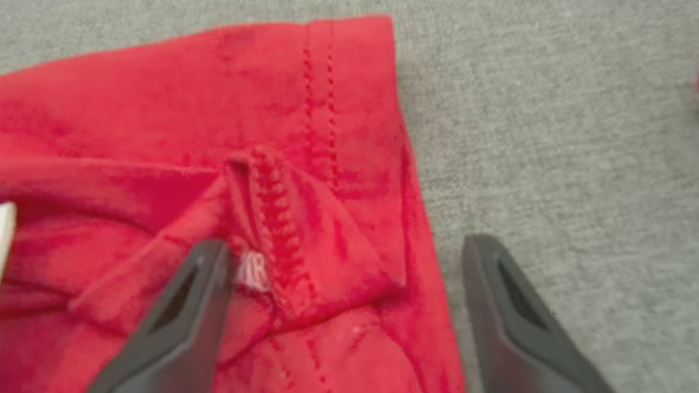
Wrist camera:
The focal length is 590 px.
Input: Along the viewing direction, how far away is point column 174, row 335?
A. 4.5 centimeters B. 2.4 centimeters C. 8.2 centimeters
Output: C
Input: what depth is point column 619, row 288 at
A. 38.6 centimeters B. 9.2 centimeters C. 79.2 centimeters D. 18.8 centimeters
Output: B
Input: Give the 3D distance separating point column 174, row 335 and point column 26, row 204.
A. 2.0 centimeters B. 4.0 centimeters
Output: B
Input: Does point column 26, row 204 sit beyond the 4 centimeters mark from the camera?
A. No B. Yes
Output: B
Input: Estimate how far from the lens point column 332, row 103 is.
A. 11.1 centimeters B. 2.6 centimeters C. 22.9 centimeters D. 5.4 centimeters
Output: A
Input: How far away from the viewer does point column 181, row 309 sit?
A. 18.4 centimeters B. 8.7 centimeters C. 2.0 centimeters D. 4.1 centimeters
Output: B
